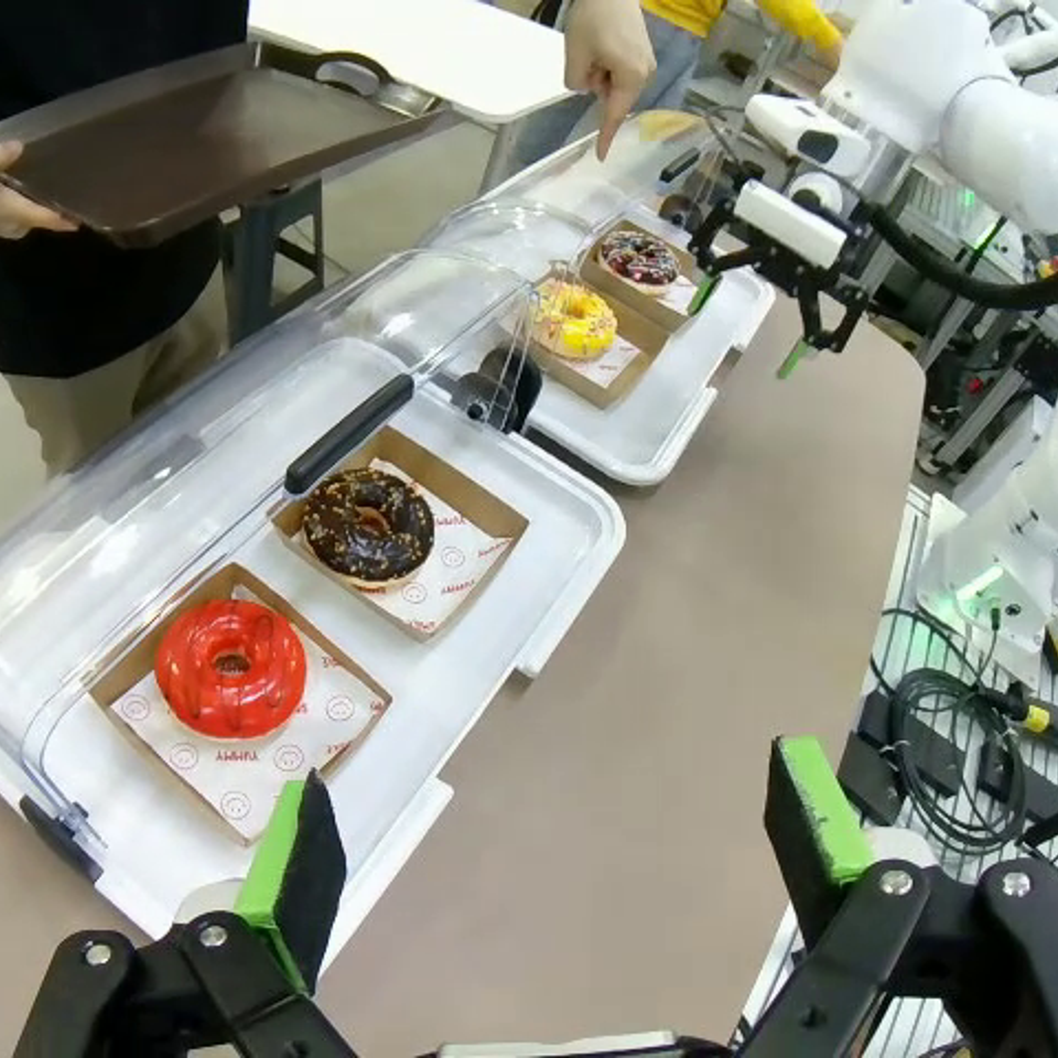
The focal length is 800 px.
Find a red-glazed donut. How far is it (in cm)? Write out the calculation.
Pixel: (228, 655)
Edge pixels: (155, 668), (305, 668)
Size in the image = 305 - 155 = 150 px
Actual size ≈ 9.5 cm
Distance from the camera = focal length * actual size / size in the image = 800 * 9.5 / 150 = 50.7 cm
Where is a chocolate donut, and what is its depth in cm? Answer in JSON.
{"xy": [371, 530], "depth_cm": 58.7}
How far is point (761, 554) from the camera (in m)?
0.81
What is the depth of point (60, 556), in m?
0.50
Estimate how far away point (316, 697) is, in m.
0.51
